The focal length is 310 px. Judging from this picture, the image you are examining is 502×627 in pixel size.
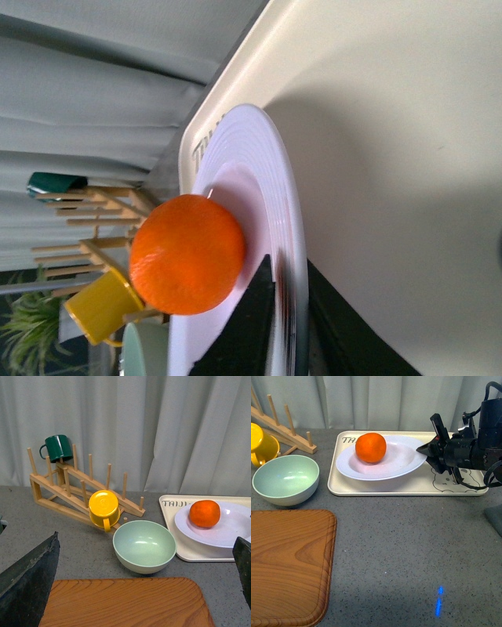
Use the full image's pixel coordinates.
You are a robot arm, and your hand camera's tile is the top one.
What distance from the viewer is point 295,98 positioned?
18.1 cm

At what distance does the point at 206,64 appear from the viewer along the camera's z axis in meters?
0.30

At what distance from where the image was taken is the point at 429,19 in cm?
11.3

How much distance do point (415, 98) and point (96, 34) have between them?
0.22 metres

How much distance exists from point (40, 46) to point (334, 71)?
0.25 meters

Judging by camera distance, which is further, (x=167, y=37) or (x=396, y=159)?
(x=167, y=37)

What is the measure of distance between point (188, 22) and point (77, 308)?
13.38 inches

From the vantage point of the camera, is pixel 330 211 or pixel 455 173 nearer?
pixel 455 173

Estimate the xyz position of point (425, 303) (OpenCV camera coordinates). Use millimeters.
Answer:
(62, 40, 110)

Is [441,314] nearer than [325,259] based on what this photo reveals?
Yes

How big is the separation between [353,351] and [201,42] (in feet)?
0.85

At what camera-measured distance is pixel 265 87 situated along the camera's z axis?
8.35 inches

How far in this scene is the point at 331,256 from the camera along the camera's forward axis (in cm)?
15.0

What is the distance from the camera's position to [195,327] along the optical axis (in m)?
0.22

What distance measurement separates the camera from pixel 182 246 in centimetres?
16.1

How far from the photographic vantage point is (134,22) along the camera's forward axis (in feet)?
0.74

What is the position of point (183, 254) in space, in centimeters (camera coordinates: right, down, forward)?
(-3.5, 3.2, 16.1)
